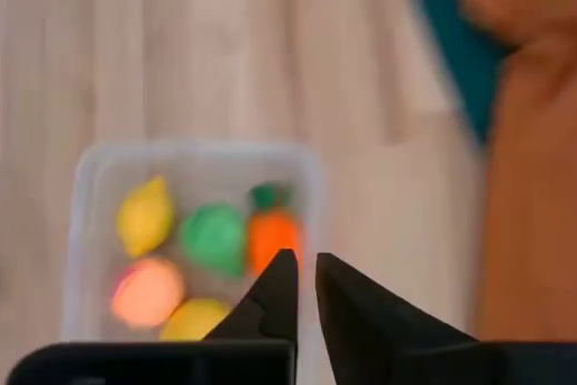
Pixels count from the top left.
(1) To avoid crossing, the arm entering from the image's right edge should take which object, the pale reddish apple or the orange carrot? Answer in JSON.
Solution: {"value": "the orange carrot"}
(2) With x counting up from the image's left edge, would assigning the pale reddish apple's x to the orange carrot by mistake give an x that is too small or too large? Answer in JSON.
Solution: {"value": "too small"}
